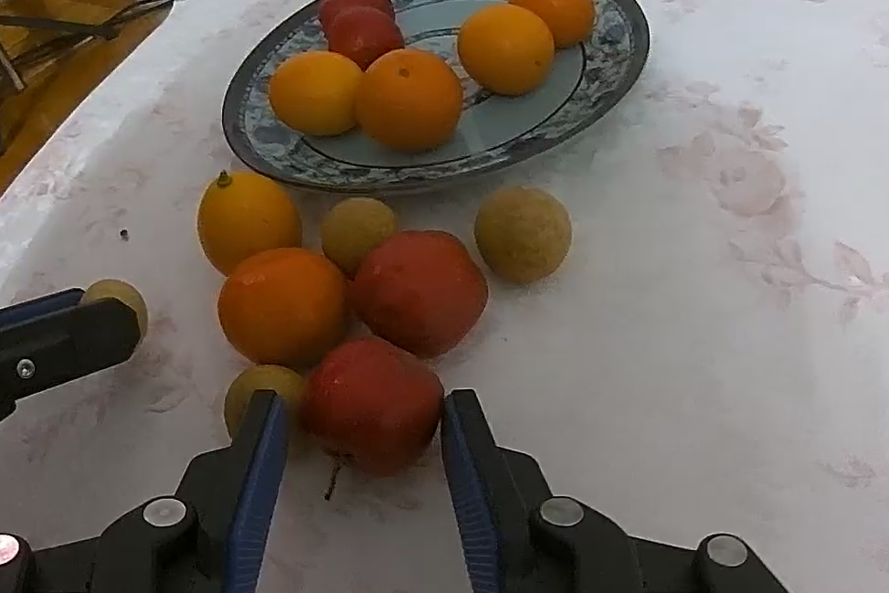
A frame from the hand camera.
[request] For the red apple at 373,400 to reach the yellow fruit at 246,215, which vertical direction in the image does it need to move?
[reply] Up.
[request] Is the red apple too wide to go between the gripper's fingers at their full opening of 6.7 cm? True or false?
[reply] False.
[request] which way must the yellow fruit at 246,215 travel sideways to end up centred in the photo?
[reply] Right.
